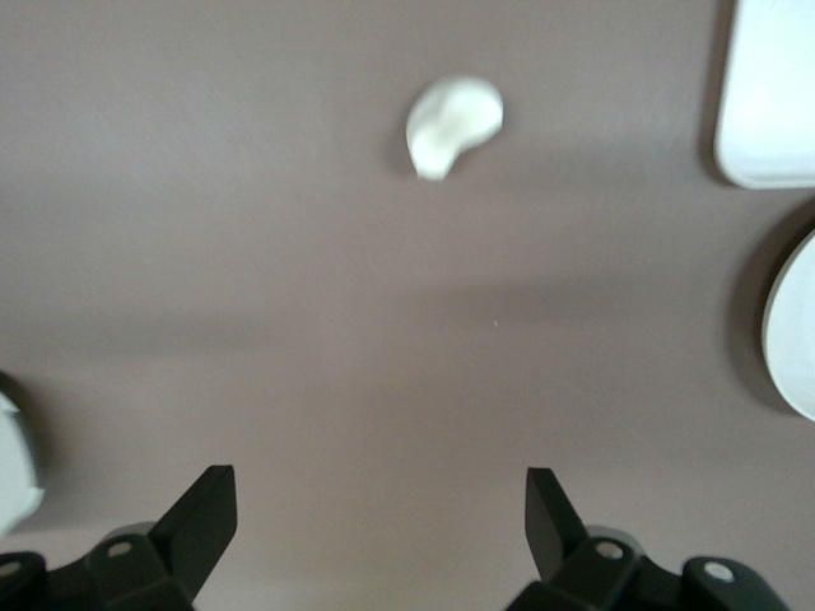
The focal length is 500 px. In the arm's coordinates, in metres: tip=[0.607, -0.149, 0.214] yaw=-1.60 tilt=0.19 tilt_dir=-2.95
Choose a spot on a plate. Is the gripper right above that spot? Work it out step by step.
Plate: at (787, 340)
Going straight down, the gripper lands at: (385, 316)
Gap right in the picture ≈ 0.318 m
Gap up in the picture ≈ -0.028 m
Picture right, in the arm's axes = (cos(yaw), sin(yaw)) = (cos(-1.60), sin(-1.60)) = (-0.029, -1.000)
Picture up, in the arm's axes = (-sin(yaw), cos(yaw)) = (1.000, -0.029)
Move = gap right × picture right + gap up × picture up = 0.318 × (-0.029, -1.000) + (-0.028) × (1.000, -0.029) = (-0.037, -0.317) m
Goal = tip + move = (0.607, -0.149) + (-0.037, -0.317) = (0.570, -0.466) m
Distance to move = √((-0.037)² + (-0.317)²) = 0.319 m
Lined up (within 0.02 m)? 0.319 ≥ 0.02, so no
